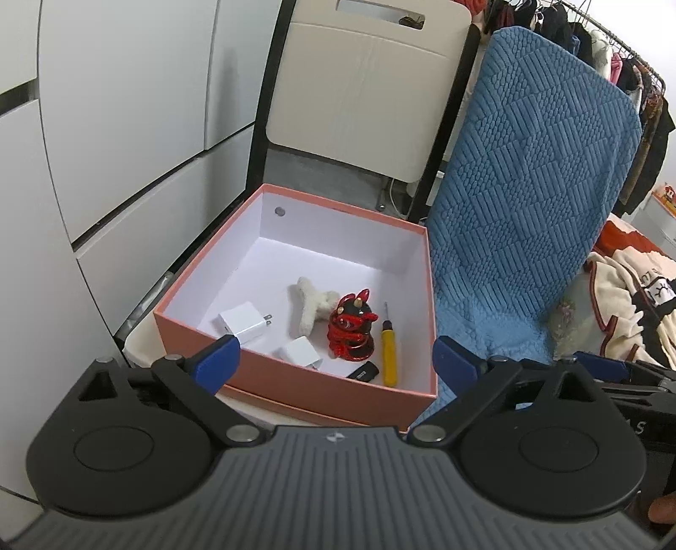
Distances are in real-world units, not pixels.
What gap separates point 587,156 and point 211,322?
2.342ft

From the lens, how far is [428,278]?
1.534ft

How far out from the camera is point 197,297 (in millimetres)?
419

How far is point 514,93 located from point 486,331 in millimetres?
442

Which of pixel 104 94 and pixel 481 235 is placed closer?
pixel 104 94

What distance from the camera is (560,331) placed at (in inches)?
22.57

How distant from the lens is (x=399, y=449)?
0.056 m

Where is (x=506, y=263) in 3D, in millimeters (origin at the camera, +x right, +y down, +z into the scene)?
(340, -8, 577)

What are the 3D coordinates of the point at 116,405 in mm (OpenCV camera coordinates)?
(-55, 34, 60)

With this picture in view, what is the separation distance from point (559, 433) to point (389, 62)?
55.2cm

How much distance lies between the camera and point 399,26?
41.3cm

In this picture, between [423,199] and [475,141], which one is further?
[423,199]

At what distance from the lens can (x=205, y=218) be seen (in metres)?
0.738

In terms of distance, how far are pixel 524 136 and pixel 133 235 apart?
2.311 feet

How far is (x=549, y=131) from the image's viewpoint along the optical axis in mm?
427

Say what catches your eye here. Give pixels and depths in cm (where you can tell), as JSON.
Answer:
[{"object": "pink cardboard box", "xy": [296, 375], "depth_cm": 31.7}, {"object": "blue quilted cloth", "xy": [537, 203], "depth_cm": 50.1}, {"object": "screwdriver", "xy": [389, 353], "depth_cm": 46.6}, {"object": "glossy red-and-black figurine", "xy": [352, 328], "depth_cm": 42.7}, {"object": "boxy white charger", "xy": [242, 324], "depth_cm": 43.6}, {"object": "small flat black stick", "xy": [363, 373]}]

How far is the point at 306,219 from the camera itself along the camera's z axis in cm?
60.1

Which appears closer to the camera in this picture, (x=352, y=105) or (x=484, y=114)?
(x=484, y=114)
